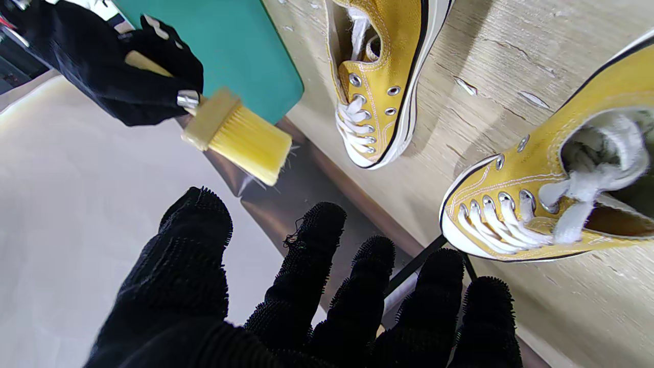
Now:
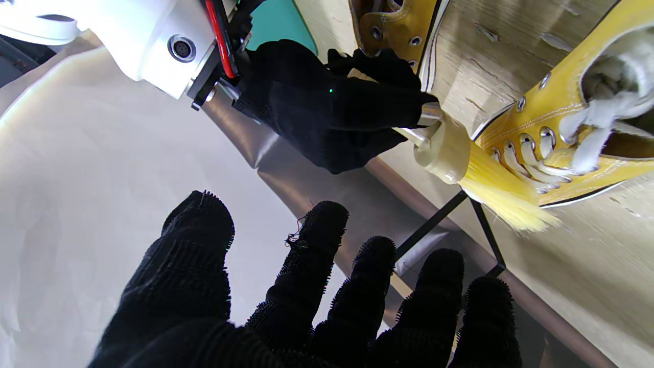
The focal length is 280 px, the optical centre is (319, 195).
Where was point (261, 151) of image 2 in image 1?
[244, 181]
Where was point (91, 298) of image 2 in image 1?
[51, 333]
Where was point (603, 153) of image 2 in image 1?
[586, 228]
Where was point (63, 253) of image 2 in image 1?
[25, 281]
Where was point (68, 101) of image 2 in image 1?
[49, 121]
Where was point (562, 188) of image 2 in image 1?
[545, 248]
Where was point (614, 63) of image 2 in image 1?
[594, 135]
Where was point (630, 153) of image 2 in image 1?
[614, 229]
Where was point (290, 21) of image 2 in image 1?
[275, 56]
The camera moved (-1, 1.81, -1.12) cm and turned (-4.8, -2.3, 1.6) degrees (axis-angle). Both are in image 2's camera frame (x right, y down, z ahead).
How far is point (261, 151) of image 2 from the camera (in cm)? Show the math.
In image 1: (244, 181)
Lens distortion: small
Corrected for the turn = (244, 181) rotated by (4.8, 2.3, -1.6) degrees = (255, 160)
Parallax in y = 160 - 151 = 9 px, too small to triangulate
Depth by eye ≈ 69.3 cm
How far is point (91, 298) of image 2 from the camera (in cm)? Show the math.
In image 1: (51, 333)
Lens distortion: small
Corrected for the turn = (51, 333) rotated by (4.8, 2.3, -1.6) degrees = (84, 307)
Parallax in y = 307 - 298 = 9 px, too small to triangulate
Depth by eye ≈ 63.6 cm
